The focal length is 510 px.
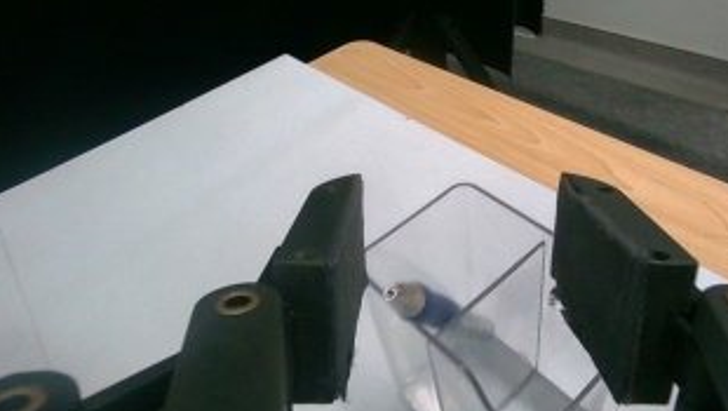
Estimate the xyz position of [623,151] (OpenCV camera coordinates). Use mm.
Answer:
(200, -41, 373)

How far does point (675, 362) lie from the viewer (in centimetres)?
7.0

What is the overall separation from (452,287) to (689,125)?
55.03 inches

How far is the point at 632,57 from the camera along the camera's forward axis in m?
1.551

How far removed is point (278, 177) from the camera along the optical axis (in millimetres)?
402

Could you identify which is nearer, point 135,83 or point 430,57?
point 135,83

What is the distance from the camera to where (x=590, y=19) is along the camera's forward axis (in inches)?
63.41

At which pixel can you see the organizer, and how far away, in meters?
(506, 294), 0.181 meters

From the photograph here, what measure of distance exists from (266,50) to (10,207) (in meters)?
0.780

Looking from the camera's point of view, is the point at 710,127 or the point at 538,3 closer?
the point at 710,127

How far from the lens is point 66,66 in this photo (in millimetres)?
876

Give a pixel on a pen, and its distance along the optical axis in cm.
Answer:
(416,299), 14.2 cm

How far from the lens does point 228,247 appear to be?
1.167 ft

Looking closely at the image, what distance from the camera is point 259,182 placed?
40.2 centimetres

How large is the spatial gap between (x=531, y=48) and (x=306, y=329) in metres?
1.876

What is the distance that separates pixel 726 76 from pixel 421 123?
1.365m

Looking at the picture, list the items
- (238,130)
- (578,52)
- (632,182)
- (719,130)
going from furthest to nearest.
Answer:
(578,52) > (719,130) > (238,130) > (632,182)

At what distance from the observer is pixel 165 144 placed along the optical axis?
0.466 meters

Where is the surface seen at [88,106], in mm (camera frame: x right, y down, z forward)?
(-472, -171, 922)
